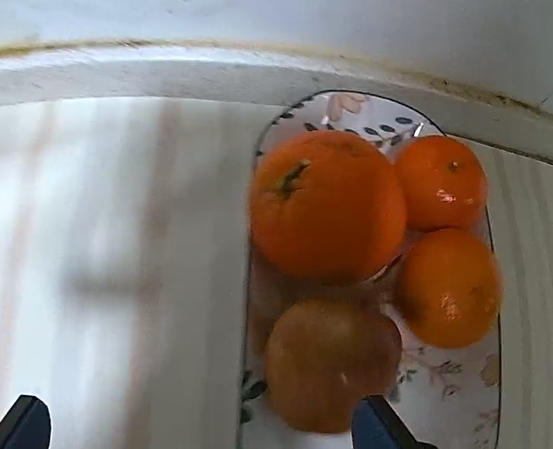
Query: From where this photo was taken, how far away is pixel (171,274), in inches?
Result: ~9.2 in
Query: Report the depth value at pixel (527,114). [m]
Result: ~0.296 m
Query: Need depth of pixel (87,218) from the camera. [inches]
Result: ~9.3 in
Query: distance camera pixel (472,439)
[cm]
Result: ~21.3 cm
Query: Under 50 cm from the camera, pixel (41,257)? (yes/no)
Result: Yes
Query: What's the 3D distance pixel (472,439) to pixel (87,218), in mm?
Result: ~270 mm
